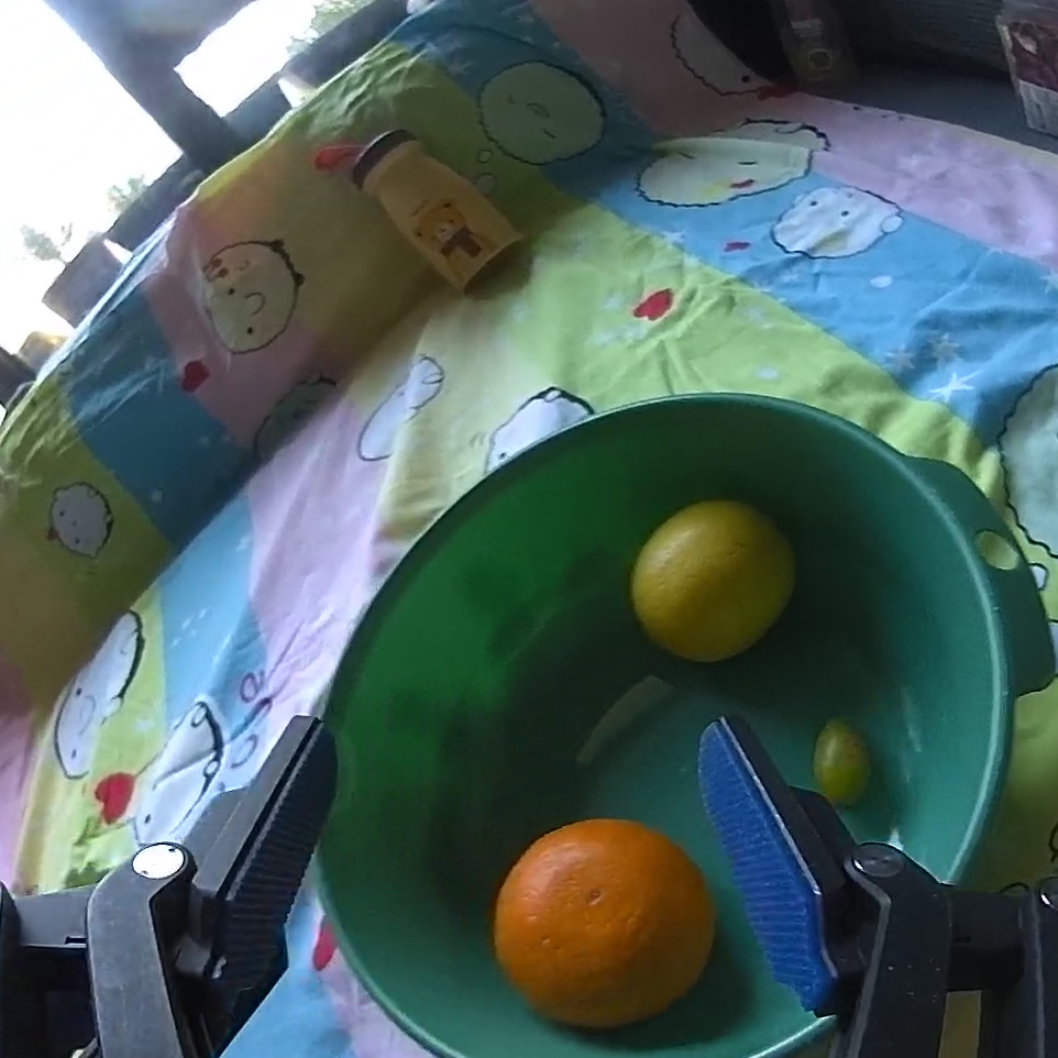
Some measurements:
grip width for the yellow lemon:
6 centimeters
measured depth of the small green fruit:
18 centimeters
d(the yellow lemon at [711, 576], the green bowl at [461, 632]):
10 centimeters
